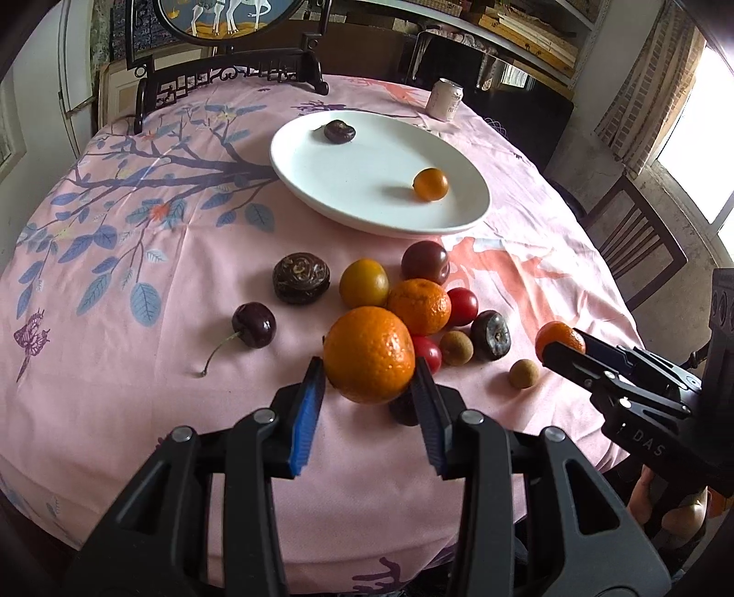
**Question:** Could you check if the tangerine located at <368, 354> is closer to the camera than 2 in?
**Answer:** no

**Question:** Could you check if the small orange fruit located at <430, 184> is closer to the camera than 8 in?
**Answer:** no

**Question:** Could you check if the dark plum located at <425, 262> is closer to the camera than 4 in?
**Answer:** no

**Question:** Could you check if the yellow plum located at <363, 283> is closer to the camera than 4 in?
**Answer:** no

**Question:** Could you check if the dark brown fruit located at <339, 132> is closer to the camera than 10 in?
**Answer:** no

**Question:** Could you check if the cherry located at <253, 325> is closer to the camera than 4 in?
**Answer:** no

